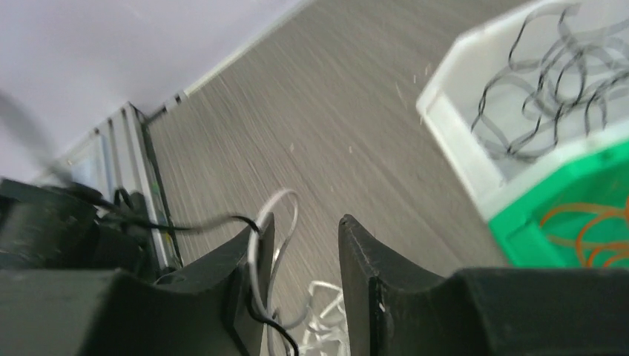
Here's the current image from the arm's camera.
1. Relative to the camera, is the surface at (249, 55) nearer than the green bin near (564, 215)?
No.
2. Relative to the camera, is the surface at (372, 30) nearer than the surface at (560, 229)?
No.
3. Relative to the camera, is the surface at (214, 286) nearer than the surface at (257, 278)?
Yes.
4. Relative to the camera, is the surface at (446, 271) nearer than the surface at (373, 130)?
Yes.
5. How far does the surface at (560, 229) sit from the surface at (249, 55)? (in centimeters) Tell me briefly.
Somewhere around 43.3 centimeters.
